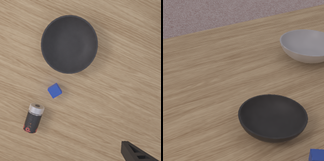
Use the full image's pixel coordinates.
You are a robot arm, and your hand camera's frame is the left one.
How much lateral travel brings the tool tip in line with the battery?
A. right by 5 centimeters
B. left by 5 centimeters
=> B
wrist camera: gripper needs up or down to point at the bowl at (69, 44)?
A. down
B. up
=> B
How far away does the battery sit from the point where this was shot?
A. 38 centimeters
B. 12 centimeters
C. 21 centimeters
=> A
